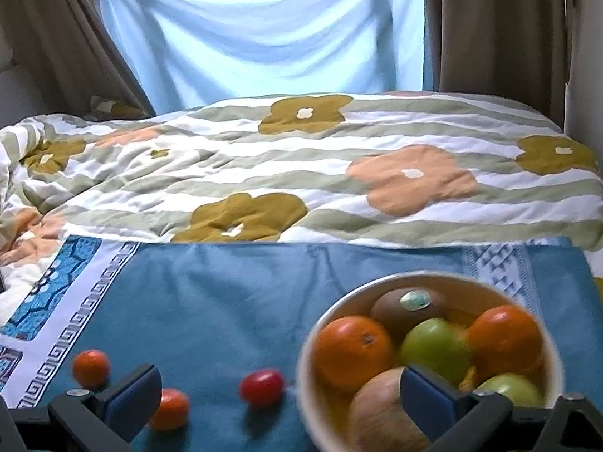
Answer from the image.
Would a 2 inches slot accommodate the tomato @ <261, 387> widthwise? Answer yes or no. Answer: Yes
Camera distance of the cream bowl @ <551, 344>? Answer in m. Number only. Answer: 0.264
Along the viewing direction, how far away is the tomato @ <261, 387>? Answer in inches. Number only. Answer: 12.0
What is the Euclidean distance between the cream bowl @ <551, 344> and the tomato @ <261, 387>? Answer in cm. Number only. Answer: 22.7
